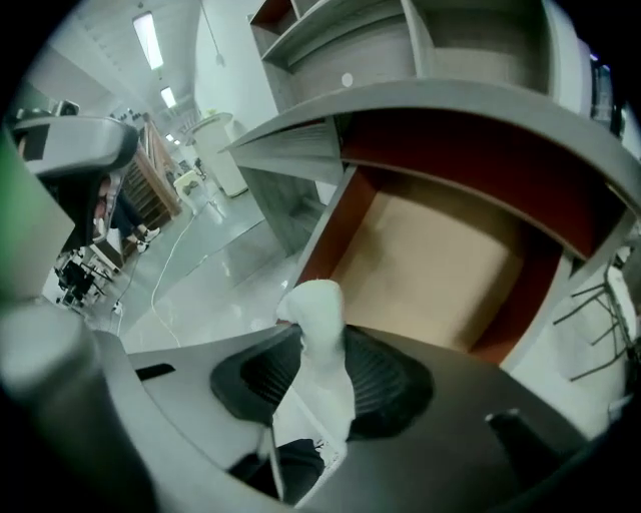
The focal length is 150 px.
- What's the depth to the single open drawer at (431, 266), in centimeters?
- 13 centimetres.
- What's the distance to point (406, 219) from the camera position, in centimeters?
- 15 centimetres.
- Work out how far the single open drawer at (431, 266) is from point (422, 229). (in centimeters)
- 4 centimetres.
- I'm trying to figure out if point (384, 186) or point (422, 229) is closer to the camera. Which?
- Point (422, 229).
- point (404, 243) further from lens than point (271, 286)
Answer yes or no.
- No.
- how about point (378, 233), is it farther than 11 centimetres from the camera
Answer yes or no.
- Yes.
